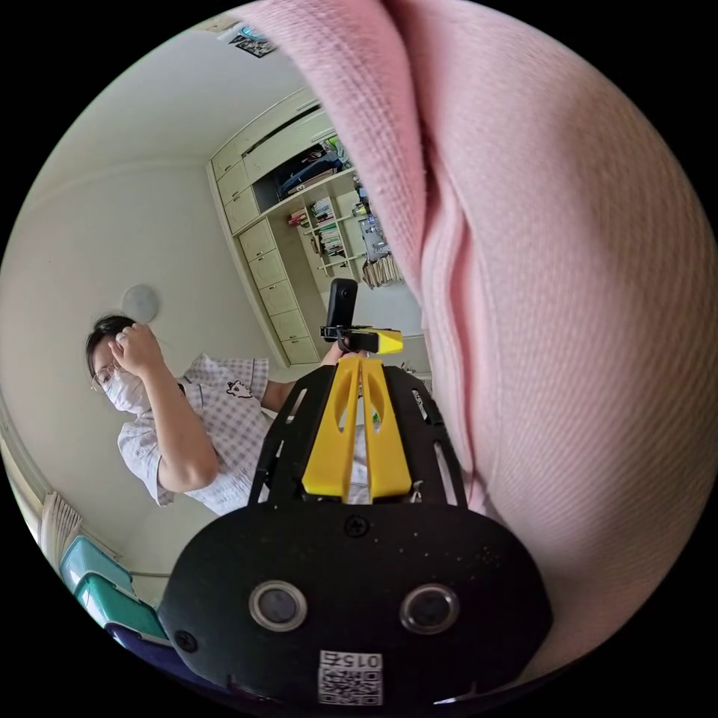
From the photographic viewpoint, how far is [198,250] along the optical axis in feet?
6.260

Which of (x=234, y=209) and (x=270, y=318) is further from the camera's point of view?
(x=270, y=318)

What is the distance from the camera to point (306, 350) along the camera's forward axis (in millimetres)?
3114

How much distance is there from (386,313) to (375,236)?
1.143 m

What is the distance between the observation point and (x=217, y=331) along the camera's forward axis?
90.44 inches

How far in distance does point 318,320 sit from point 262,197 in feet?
6.175

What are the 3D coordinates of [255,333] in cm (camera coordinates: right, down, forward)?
(-158.7, -44.3, 284.2)

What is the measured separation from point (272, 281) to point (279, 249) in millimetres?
461

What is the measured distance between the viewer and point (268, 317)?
9.657 ft

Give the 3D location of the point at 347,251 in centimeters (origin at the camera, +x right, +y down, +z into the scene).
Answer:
(-20.1, -146.4, 250.5)

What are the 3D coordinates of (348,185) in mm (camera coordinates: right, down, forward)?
(-158, -2030, 1882)

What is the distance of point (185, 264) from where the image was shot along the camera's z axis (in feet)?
5.881

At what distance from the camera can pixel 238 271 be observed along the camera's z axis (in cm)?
248.6

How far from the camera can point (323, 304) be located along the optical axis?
3.110m

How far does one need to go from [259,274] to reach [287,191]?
47.39 inches

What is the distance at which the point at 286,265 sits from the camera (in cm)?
246.5

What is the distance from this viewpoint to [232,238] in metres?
2.233

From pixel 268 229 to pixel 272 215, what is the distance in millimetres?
193

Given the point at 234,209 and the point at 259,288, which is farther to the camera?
the point at 259,288

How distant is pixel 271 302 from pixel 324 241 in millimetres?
1145
